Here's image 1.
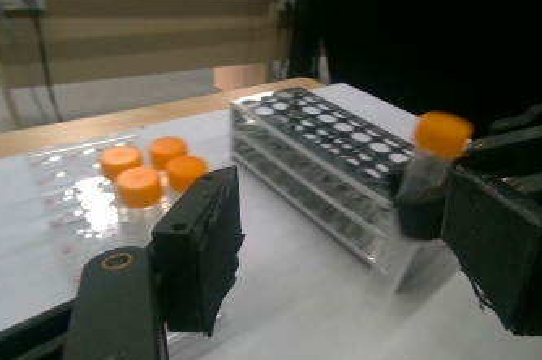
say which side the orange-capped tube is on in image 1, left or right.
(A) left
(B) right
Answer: (A) left
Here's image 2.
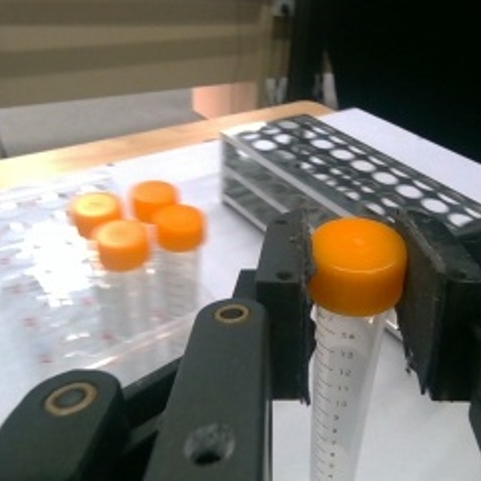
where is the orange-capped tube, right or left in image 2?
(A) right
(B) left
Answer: (B) left
